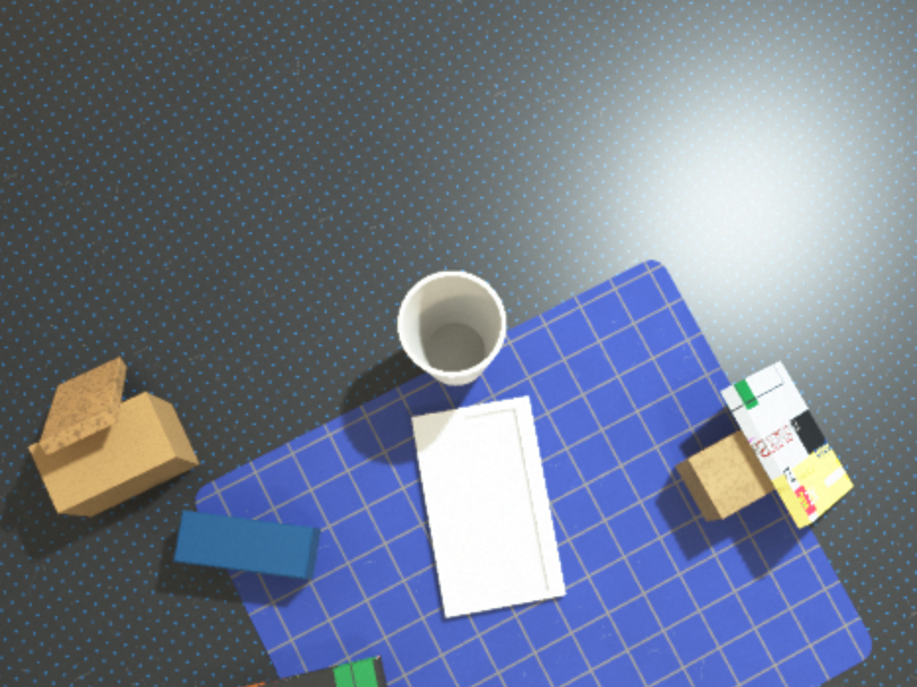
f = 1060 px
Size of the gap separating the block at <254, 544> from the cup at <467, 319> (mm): 146
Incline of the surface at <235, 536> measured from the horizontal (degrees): 0
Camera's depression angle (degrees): 78
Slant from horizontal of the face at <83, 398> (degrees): 57
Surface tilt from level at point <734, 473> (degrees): 0
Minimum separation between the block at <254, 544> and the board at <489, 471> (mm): 85
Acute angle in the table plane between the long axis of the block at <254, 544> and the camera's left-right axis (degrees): 8
